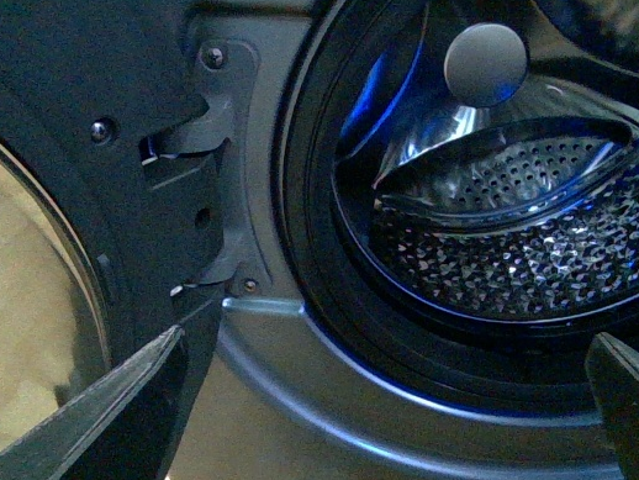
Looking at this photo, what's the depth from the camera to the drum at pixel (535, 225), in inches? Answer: 28.4 in
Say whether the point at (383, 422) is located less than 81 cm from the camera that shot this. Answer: Yes
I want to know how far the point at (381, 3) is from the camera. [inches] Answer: 8.9 in
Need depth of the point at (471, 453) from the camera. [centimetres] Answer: 37.8 cm
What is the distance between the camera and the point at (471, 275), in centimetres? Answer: 67.9 cm
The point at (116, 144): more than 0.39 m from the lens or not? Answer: No
